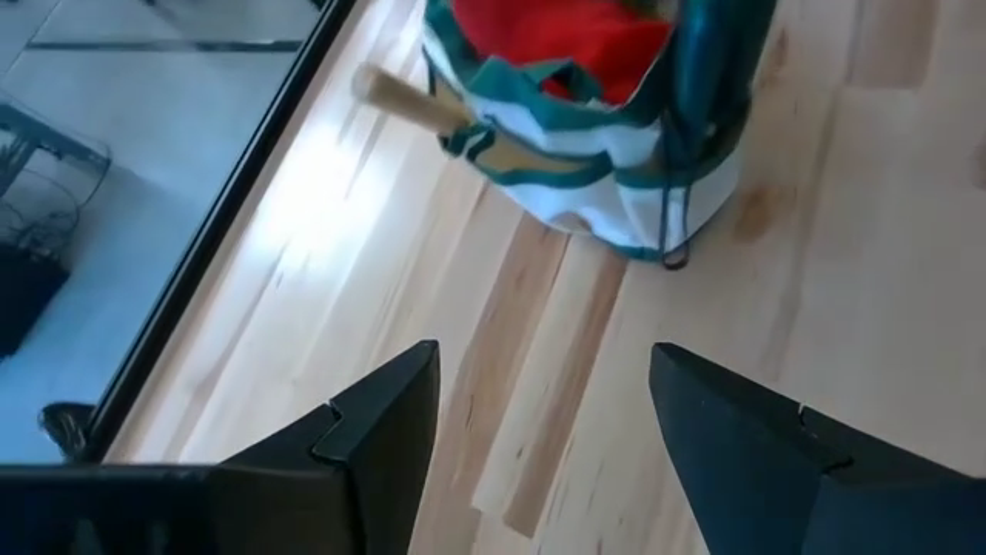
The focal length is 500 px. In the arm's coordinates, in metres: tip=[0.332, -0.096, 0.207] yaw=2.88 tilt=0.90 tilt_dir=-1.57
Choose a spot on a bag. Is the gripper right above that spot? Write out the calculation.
Bag: pixel (607, 139)
Where the gripper would land: (631, 484)
Offset right in the picture ≈ 0.019 m, after correcting for the viewing angle (in raw pixels, the point is left of the landing spot)
Offset up in the picture ≈ 0.122 m
Picture right, in the arm's axes = (cos(yaw), sin(yaw)) = (cos(2.88), sin(2.88)) = (-0.966, 0.259)
Picture up, in the arm's axes = (-sin(yaw), cos(yaw)) = (-0.259, -0.966)
Move = offset right × picture right + offset up × picture up = 0.019 × (-0.966, 0.259) + 0.122 × (-0.259, -0.966) = (-0.050, -0.113) m
Goal = tip + move = (0.332, -0.096) + (-0.050, -0.113) = (0.282, -0.209) m
Distance to move = √((-0.050)² + (-0.113)²) = 0.124 m
Lined up (within 0.02 m)? 0.124 ≥ 0.02, so no
